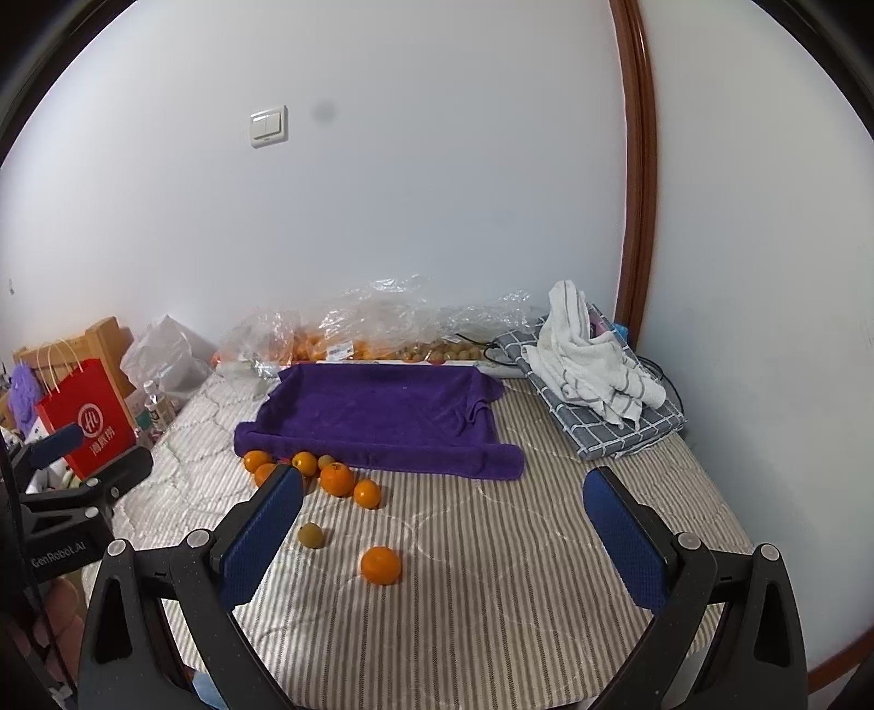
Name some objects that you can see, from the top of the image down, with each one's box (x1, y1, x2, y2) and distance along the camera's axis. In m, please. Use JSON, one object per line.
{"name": "white light switch", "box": [250, 106, 287, 147], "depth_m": 0.497}
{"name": "clear plastic bag", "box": [294, 275, 545, 363], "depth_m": 0.660}
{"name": "white towel", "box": [523, 280, 666, 427], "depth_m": 0.468}
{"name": "gray checkered cushion", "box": [497, 304, 686, 460], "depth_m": 0.420}
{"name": "clear plastic bag", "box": [212, 311, 303, 377], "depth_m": 0.619}
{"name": "white plastic bag", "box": [120, 316, 211, 409], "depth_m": 0.578}
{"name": "purple towel", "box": [234, 364, 524, 480], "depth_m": 0.504}
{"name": "clear plastic bottle", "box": [144, 380, 175, 434], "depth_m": 0.543}
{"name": "orange fruit", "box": [243, 450, 273, 474], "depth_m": 0.388}
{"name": "orange fruit", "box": [291, 451, 318, 477], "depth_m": 0.390}
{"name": "orange fruit", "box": [320, 462, 355, 497], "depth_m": 0.366}
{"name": "orange fruit", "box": [353, 479, 381, 510], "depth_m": 0.356}
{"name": "orange fruit", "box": [360, 546, 401, 585], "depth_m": 0.270}

